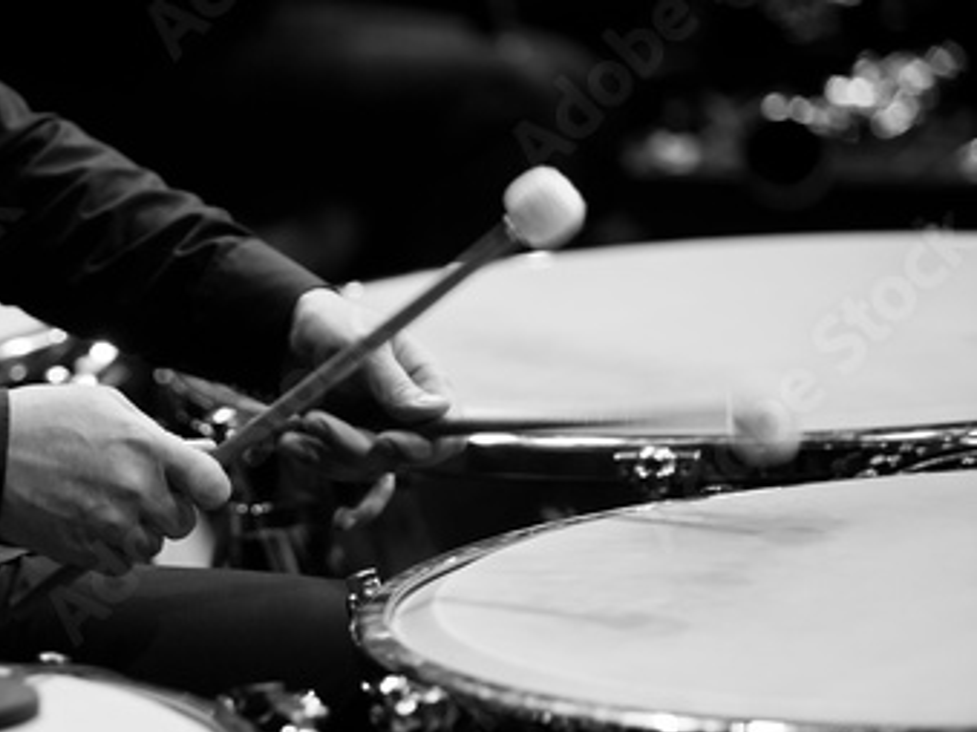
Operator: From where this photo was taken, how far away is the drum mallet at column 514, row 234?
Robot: 1.85 m.
